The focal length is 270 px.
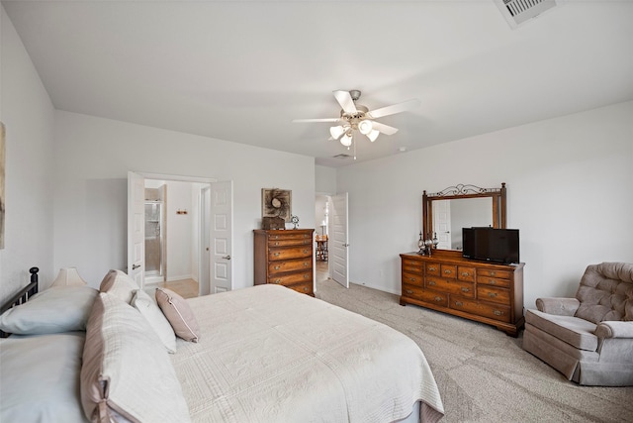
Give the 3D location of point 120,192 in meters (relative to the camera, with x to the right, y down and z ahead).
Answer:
(-2.55, -0.24, 3.46)

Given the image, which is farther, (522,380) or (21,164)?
(522,380)

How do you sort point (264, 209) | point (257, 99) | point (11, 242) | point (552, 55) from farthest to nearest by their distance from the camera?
point (264, 209), point (257, 99), point (552, 55), point (11, 242)

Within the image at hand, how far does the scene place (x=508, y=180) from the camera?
384 cm

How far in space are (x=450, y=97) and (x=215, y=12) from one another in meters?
2.32

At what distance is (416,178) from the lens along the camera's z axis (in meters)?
4.91

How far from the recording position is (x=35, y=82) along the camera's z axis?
7.32 feet

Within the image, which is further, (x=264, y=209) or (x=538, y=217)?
(x=264, y=209)

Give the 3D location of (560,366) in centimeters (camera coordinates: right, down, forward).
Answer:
(226, 143, 247)

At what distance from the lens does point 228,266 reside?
4047 mm

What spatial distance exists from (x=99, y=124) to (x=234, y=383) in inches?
144

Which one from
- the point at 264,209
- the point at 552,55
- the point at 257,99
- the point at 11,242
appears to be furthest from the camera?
the point at 264,209

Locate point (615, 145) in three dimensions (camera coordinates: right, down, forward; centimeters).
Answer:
(343, -76, 306)

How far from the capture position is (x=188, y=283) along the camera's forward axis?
5977 millimetres

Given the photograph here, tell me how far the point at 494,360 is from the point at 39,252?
446 cm

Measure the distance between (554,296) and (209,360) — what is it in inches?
164

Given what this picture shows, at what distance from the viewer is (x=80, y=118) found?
3.23 meters

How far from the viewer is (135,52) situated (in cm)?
201

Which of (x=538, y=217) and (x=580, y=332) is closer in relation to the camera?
(x=580, y=332)

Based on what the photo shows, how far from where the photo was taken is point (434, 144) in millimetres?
4555

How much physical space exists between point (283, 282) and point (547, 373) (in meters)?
3.28

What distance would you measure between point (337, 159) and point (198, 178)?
112 inches

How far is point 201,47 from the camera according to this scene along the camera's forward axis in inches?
76.9
